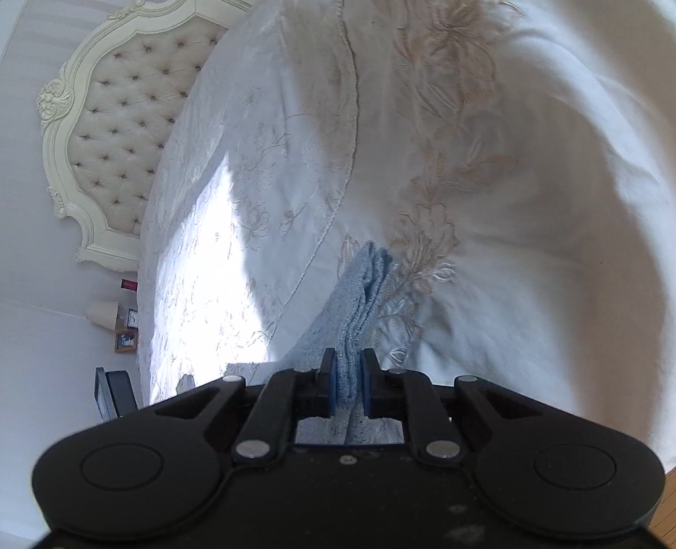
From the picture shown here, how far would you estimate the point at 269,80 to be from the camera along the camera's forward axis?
568 mm

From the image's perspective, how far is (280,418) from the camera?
6.8 centimetres

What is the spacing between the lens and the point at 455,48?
11.4 centimetres

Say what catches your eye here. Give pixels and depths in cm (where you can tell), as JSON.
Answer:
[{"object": "pants", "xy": [359, 292]}, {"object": "cream tufted headboard", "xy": [124, 136], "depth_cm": 147.7}, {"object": "small lamp", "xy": [103, 315], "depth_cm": 194.4}, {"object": "bedspread", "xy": [515, 210], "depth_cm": 14.2}]

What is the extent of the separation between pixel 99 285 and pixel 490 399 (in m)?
2.608

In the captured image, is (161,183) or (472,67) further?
(161,183)

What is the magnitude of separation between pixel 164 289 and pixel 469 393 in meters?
1.127

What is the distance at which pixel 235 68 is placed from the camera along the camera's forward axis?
3.342ft

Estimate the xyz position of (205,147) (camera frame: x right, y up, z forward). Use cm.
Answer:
(-49.0, 46.9, 105.9)

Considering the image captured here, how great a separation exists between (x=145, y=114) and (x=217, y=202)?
1423 mm

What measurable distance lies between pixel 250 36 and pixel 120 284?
1914 mm

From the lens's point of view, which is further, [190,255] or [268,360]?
[190,255]

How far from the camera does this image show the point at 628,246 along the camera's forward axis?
0.085 meters

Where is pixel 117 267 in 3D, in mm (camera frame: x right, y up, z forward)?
(-1571, 53, 1919)

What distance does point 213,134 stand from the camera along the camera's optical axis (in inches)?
40.30

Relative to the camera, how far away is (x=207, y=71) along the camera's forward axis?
1.215 metres

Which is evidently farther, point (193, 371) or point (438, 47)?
point (193, 371)

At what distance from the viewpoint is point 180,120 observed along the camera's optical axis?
4.602 feet
